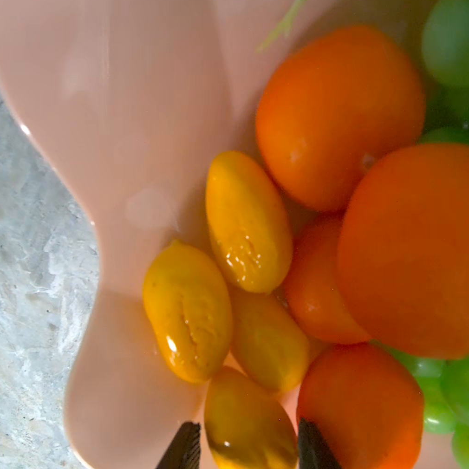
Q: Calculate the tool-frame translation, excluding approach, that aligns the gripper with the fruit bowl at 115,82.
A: left by 29 mm, up by 90 mm
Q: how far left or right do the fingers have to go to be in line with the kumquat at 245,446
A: right by 1 mm
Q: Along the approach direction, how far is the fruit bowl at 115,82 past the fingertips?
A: about 18 mm
